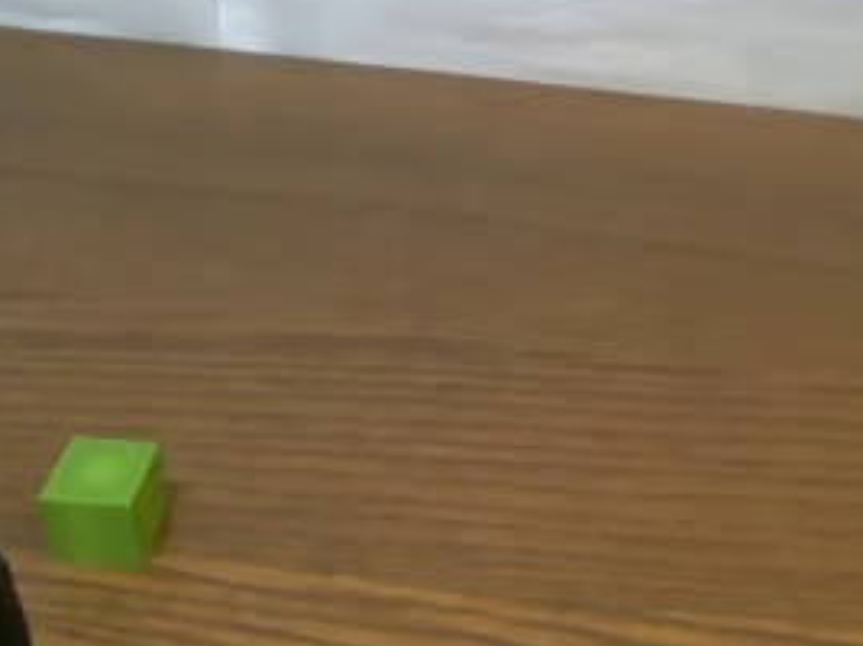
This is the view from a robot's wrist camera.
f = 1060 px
Input: How broad is the green cube located at (105, 499)? Answer in cm. Reply in plain English.
Output: Close to 3.5 cm.
Input: What's the camera depth reading for the green cube located at (105, 499)? Answer in cm. Reply in plain English.
Output: Looks like 30.0 cm.
